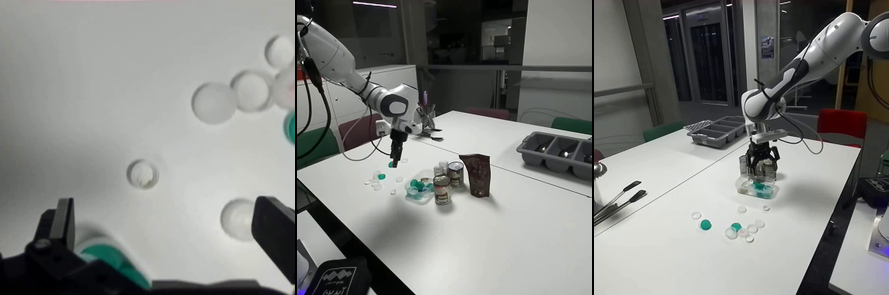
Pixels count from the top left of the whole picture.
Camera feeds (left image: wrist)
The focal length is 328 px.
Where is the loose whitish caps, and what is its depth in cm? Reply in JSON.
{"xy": [213, 103], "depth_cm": 32.3}
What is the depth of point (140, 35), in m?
0.32
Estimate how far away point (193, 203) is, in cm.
32.5
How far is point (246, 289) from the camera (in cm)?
8.6
